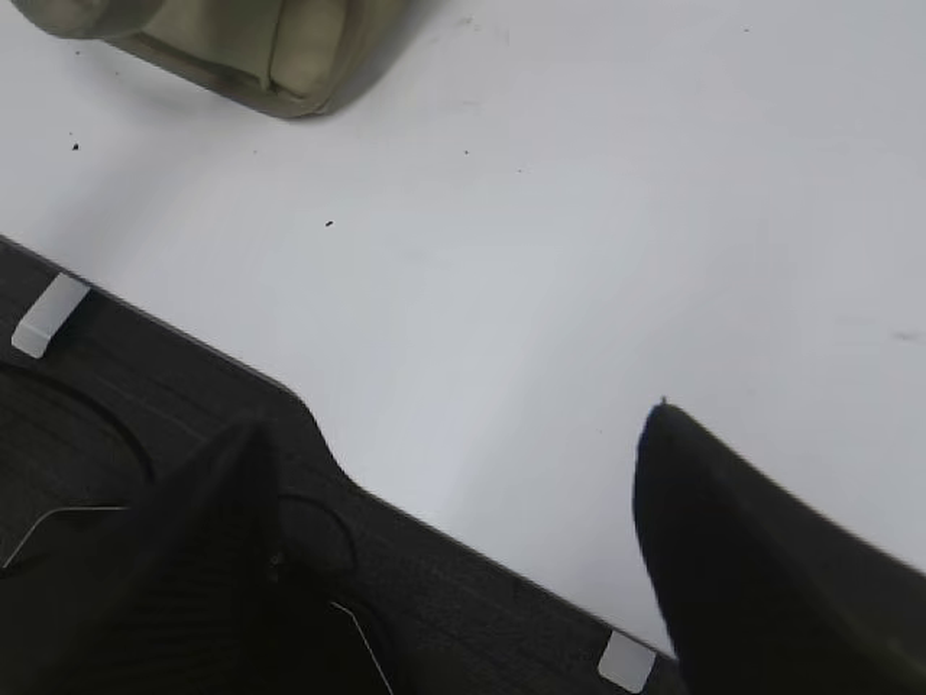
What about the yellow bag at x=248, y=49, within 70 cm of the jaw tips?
yes
